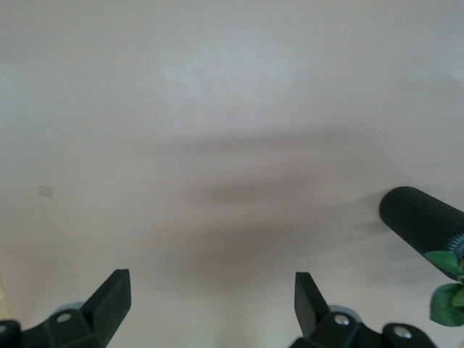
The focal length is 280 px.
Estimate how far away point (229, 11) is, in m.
0.49
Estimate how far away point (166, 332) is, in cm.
66.2
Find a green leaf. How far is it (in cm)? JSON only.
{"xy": [445, 315], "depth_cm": 34.9}
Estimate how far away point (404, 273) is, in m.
0.62
